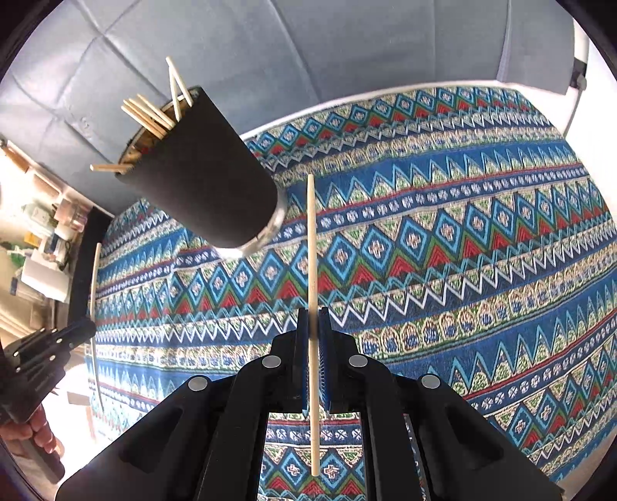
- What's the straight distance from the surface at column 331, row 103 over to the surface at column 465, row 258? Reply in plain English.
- About 30.1 centimetres, straight-line.
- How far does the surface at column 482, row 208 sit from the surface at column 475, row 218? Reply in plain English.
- I get 1.6 centimetres.
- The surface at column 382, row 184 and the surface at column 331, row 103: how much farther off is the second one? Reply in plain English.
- by 7.3 centimetres
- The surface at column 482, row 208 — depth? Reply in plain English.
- Somewhere near 19.7 centimetres.
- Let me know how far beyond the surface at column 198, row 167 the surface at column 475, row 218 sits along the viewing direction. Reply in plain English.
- Around 3.1 centimetres, I think.
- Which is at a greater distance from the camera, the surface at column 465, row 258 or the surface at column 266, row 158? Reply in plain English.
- The surface at column 266, row 158, by depth.
